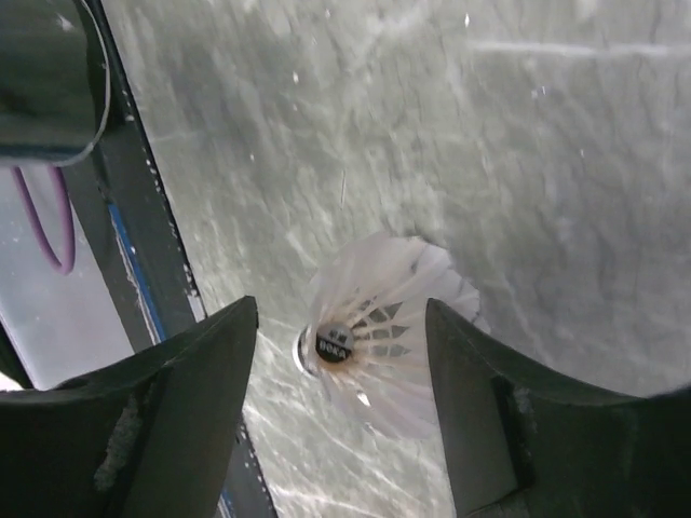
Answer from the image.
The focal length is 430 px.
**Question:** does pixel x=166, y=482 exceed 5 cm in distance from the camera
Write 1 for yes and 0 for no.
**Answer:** 1

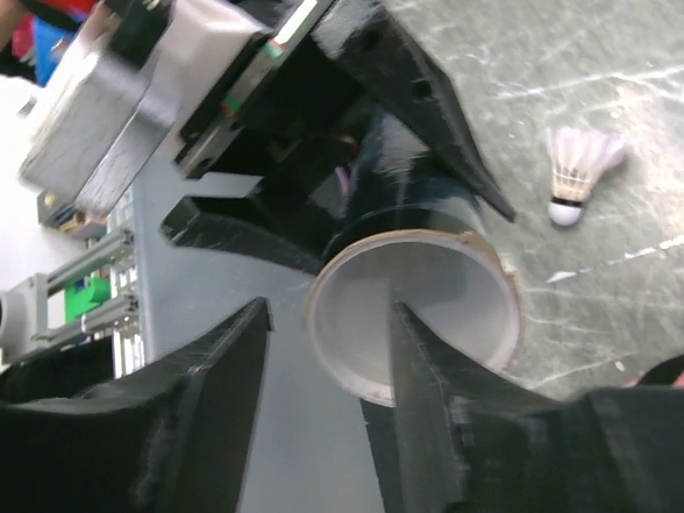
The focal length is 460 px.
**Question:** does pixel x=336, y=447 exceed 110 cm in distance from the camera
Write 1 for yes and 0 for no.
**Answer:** 0

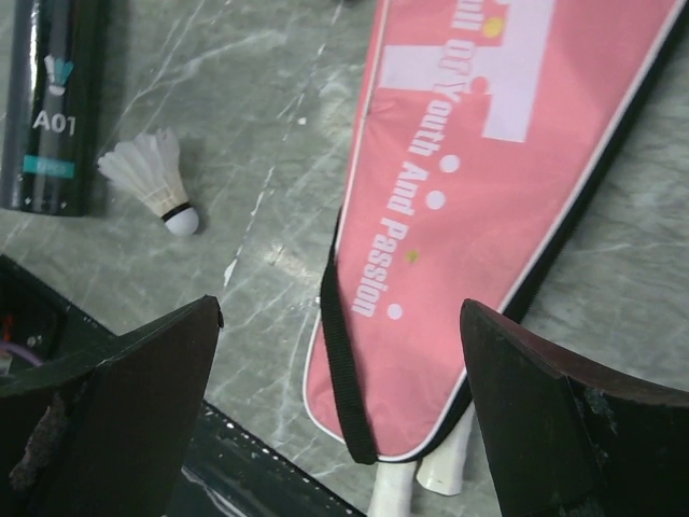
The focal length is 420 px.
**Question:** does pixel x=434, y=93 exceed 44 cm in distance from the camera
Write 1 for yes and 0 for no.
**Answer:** 0

